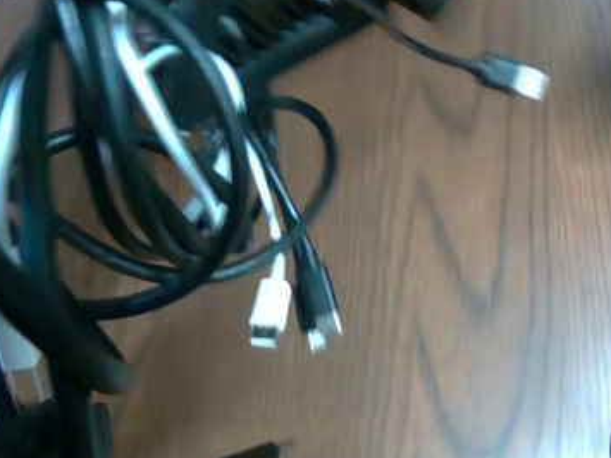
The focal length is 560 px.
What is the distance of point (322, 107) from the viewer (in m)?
0.44

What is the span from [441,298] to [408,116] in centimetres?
14.3

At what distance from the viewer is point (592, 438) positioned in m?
0.34

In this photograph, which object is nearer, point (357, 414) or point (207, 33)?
point (207, 33)

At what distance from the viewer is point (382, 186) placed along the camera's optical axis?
408 millimetres

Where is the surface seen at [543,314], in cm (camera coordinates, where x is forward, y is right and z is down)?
(36.4, 16.1, 5.8)

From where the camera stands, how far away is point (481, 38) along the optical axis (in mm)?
438

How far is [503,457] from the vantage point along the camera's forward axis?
1.115ft

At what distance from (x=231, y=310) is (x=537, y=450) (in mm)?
221

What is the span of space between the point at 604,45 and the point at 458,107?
131 mm

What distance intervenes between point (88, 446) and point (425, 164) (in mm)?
349

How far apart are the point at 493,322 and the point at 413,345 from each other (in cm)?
5.6

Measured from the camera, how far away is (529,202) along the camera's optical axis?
389 mm

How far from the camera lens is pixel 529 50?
0.43 meters

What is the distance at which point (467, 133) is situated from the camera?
41.3 cm

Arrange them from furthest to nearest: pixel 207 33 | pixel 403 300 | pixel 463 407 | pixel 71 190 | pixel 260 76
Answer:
pixel 71 190 → pixel 403 300 → pixel 463 407 → pixel 260 76 → pixel 207 33

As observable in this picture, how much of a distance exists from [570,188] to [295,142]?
0.21 meters

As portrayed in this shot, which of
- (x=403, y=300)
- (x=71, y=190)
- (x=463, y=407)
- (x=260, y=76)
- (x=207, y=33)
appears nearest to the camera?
(x=207, y=33)

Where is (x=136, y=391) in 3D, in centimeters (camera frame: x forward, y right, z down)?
(38.7, -11.2, 10.9)

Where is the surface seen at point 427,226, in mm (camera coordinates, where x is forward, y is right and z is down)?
(395, 88, -2)

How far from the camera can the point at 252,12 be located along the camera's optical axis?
0.19 m

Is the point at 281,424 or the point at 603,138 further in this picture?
the point at 603,138
